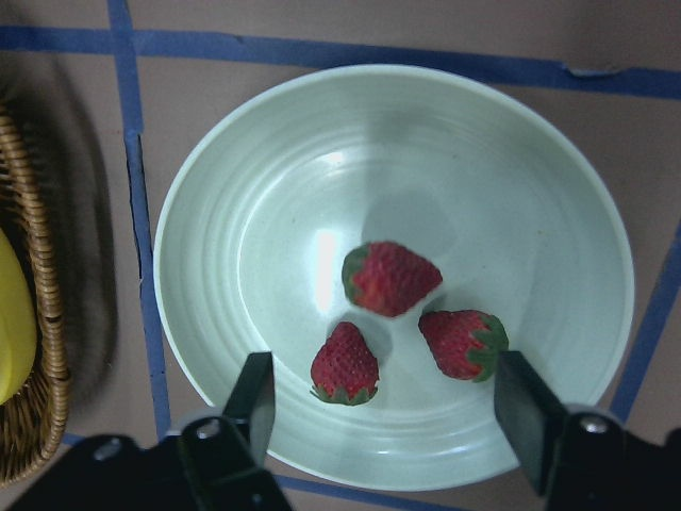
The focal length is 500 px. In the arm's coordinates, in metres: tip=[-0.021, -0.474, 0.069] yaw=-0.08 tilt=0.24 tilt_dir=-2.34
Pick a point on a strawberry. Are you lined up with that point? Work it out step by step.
Strawberry: at (386, 277)
Where the gripper would land: (397, 305)
Error right in the image ≈ -0.004 m
Error up in the image ≈ 0.012 m
Image right, in the arm's axes = (cos(yaw), sin(yaw)) = (cos(-0.08), sin(-0.08)) = (0.997, -0.080)
Image up, in the arm's axes = (-sin(yaw), cos(yaw)) = (0.080, 0.997)
Move = error right × image right + error up × image up = -0.004 × (0.997, -0.080) + 0.012 × (0.080, 0.997) = (-0.003, 0.012) m
Target = tip + move = (-0.021, -0.474) + (-0.003, 0.012) = (-0.024, -0.462) m
Length of the move = √((-0.003)² + 0.012²) = 0.012 m
Lined up (within 0.02 m)? 0.012 < 0.02, so yes
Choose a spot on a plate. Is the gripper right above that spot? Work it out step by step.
Plate: at (342, 159)
Where the gripper would land: (397, 305)
Error right in the image ≈ -0.024 m
Error up in the image ≈ 0.055 m
Image right, in the arm's axes = (cos(yaw), sin(yaw)) = (cos(-0.08), sin(-0.08)) = (0.997, -0.080)
Image up, in the arm's axes = (-sin(yaw), cos(yaw)) = (0.080, 0.997)
Move = error right × image right + error up × image up = -0.024 × (0.997, -0.080) + 0.055 × (0.080, 0.997) = (-0.020, 0.057) m
Target = tip + move = (-0.021, -0.474) + (-0.020, 0.057) = (-0.041, -0.417) m
Length of the move = √((-0.020)² + 0.057²) = 0.060 m
Lined up (within 0.02 m)? 0.060 ≥ 0.02, so no
